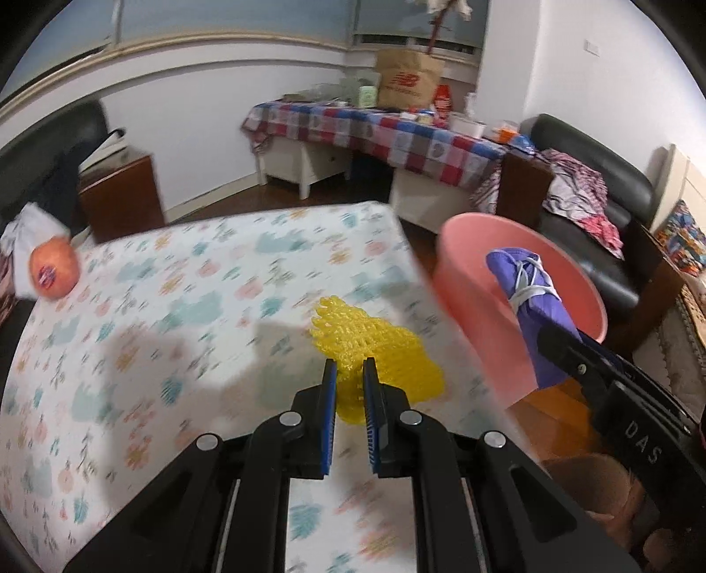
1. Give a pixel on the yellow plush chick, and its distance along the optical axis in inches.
Yellow plush chick not found
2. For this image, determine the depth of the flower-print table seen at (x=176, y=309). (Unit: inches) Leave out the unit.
8.3
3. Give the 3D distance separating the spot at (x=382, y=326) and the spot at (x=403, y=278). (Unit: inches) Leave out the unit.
4.8
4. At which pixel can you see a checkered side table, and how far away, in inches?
(x=376, y=128), 36.7 inches
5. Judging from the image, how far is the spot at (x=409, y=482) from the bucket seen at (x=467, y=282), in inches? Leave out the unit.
6.2
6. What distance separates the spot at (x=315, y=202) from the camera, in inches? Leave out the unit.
55.4
